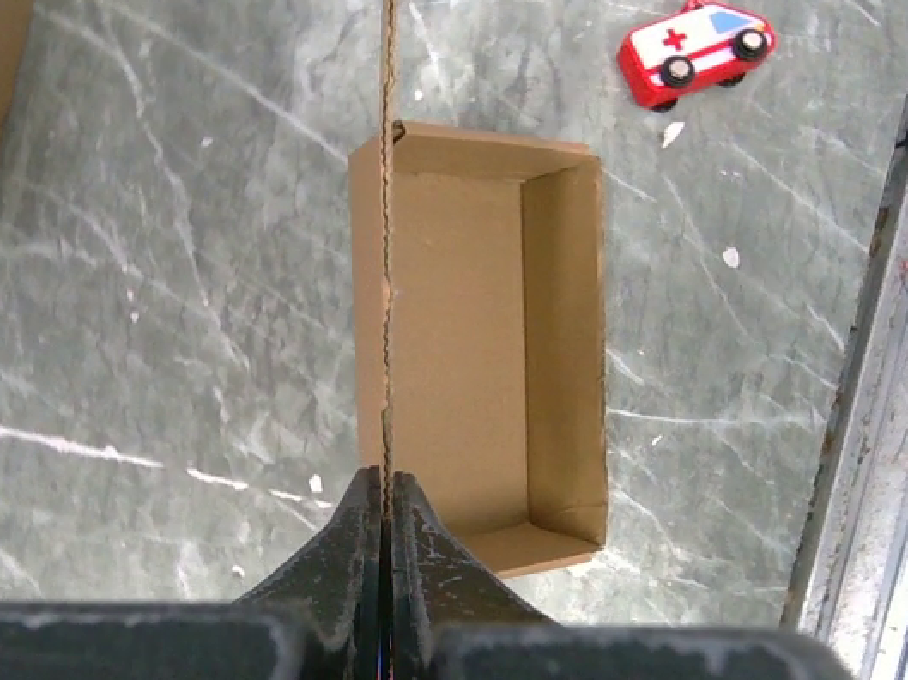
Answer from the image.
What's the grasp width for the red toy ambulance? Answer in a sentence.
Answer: Edge to edge, the red toy ambulance spans 3.8 cm.
